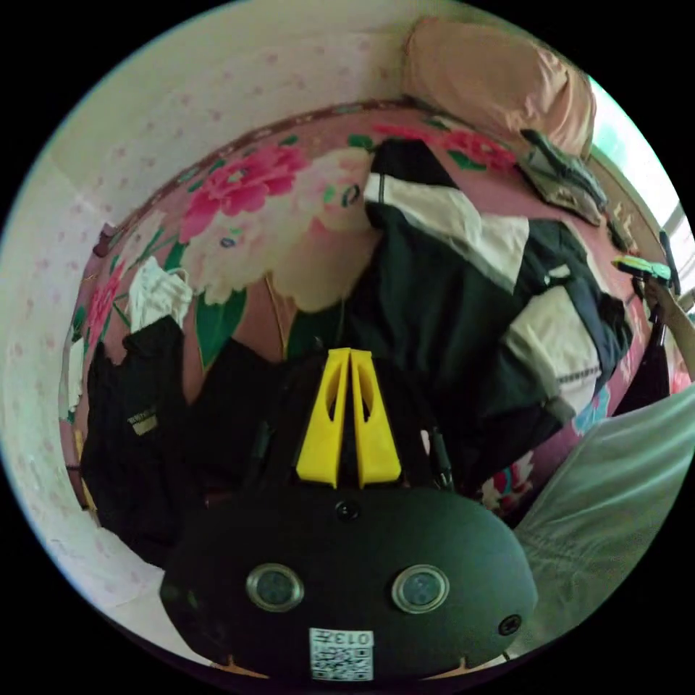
Question: Please tell me the depth of the spot at pixel x=170, y=328 as seen from the camera. [centimeters] A rough figure will do. Just the number.
Answer: 39

Question: Looking from the camera, how much further away is the spot at pixel x=271, y=219 than the spot at pixel x=439, y=278 in centimeters? A rough figure will do. Just the number.
Answer: 14

Question: Distance of the spot at pixel x=422, y=331 from camera < 20 cm?
Answer: Nope

Question: How far does the camera sit from the spot at pixel x=213, y=465 in centimeters? A rough figure will do. Just the number.
Answer: 32

Question: Let me know the depth of the spot at pixel x=468, y=406. [centimeters] A rough figure will do. Just the number.
Answer: 29

Question: How far away does the spot at pixel x=272, y=304 sit from the point where this was shot in centimeters? A rough figure will do. Just the number.
Answer: 41

Question: Compute the norm of the vector from the spot at pixel x=170, y=328 to the spot at pixel x=272, y=304. [centimeters] A rough figure will do. Just the number.
Answer: 29

